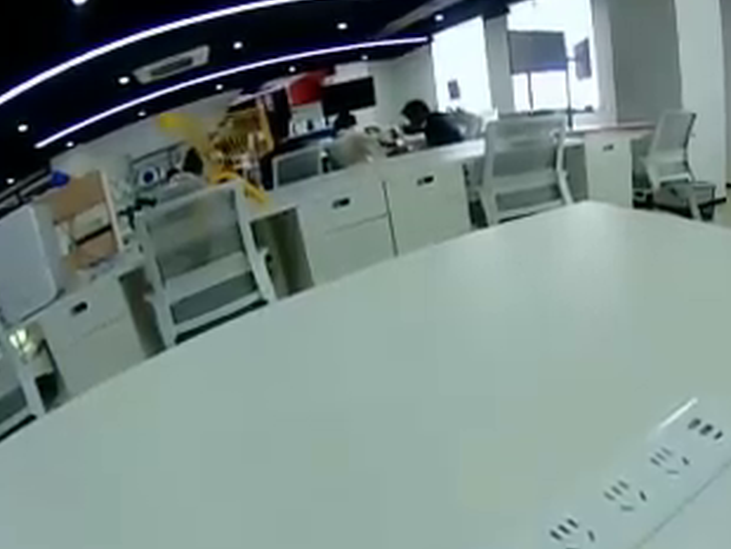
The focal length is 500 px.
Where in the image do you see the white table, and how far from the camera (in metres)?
(220,500), 0.342 metres

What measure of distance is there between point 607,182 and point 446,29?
4799 millimetres

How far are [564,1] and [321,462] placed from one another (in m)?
6.119

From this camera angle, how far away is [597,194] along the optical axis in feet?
8.752

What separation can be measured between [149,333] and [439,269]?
1.635 m

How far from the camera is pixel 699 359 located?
34.0cm

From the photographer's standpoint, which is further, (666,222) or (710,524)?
(666,222)

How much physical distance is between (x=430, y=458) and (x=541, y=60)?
3.814 metres

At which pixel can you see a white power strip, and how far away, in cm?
(607,500), 23.8 cm

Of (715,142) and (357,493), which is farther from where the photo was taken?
(715,142)

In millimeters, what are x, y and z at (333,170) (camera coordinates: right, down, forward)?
(-298, -859, 4139)

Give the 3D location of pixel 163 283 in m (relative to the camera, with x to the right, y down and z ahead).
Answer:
(-0.802, 0.002, 1.856)

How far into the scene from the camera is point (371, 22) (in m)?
6.439

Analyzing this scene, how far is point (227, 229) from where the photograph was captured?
75.44 inches

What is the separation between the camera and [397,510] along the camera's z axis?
0.286m

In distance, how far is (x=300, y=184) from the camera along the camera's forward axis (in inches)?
114.90

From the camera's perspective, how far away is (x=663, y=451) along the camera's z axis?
0.259 m

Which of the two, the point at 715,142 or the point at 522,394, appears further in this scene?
the point at 715,142

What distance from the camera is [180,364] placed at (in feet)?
2.090
